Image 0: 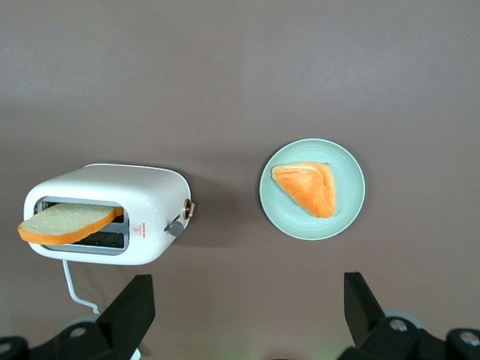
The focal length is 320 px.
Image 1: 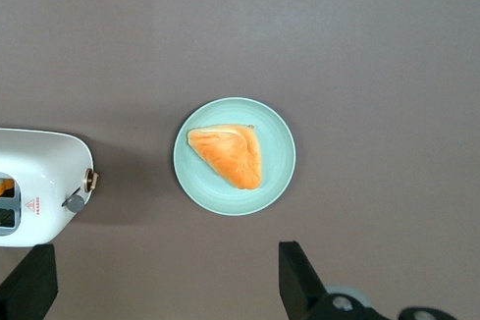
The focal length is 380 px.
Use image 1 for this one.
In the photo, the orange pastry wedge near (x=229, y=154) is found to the right of the gripper.
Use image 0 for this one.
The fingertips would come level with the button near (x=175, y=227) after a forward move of 34.5 centimeters.
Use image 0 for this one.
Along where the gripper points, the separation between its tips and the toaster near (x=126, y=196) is 32.8 centimeters.
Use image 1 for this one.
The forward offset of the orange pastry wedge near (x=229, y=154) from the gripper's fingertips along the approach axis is 43.6 centimeters.
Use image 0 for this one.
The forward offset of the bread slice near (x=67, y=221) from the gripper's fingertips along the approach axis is 29.2 centimeters.
